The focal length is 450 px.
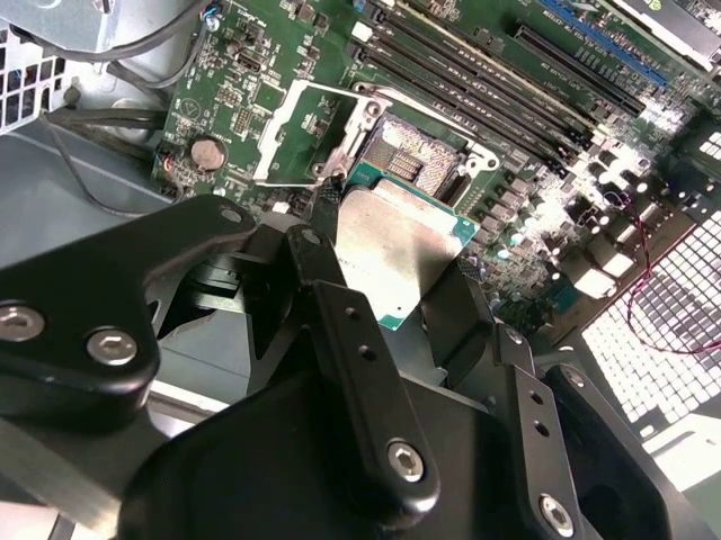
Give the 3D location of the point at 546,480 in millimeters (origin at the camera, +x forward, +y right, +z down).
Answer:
(75, 32, 36)

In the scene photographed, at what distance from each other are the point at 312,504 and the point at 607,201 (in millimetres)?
294

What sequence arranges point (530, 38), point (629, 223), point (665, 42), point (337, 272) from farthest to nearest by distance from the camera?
point (629, 223) > point (530, 38) > point (665, 42) > point (337, 272)

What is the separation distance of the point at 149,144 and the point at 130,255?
0.252m

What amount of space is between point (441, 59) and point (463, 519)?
0.235 m

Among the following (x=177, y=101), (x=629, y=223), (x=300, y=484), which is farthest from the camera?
(x=629, y=223)

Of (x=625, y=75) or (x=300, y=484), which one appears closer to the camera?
(x=300, y=484)

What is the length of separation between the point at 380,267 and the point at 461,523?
8.7 centimetres

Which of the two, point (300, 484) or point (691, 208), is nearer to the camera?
point (300, 484)

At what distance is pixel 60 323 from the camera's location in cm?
6.2

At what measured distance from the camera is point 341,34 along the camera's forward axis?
0.242 m

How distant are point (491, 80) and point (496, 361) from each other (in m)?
0.194

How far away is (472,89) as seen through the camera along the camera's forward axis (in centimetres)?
25.3

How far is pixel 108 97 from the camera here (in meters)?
0.279

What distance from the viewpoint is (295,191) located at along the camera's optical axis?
0.960ft

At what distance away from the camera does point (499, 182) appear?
11.37 inches

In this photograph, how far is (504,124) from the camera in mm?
266

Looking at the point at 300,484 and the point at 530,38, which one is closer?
the point at 300,484

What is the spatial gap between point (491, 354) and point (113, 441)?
0.088 m

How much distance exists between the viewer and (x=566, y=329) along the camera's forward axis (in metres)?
0.324

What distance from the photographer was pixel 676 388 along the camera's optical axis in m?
0.235

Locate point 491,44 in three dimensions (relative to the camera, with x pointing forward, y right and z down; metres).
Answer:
(0.242, 0.073, -0.122)

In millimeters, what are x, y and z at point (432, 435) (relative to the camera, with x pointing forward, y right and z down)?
(82, 13, 31)
